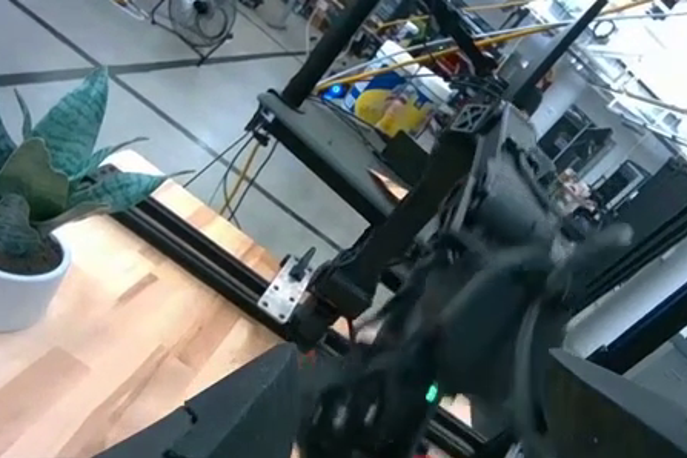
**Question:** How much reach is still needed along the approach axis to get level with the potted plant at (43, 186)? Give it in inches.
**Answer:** 11.8

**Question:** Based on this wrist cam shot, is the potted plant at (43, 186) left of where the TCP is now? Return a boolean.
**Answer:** true

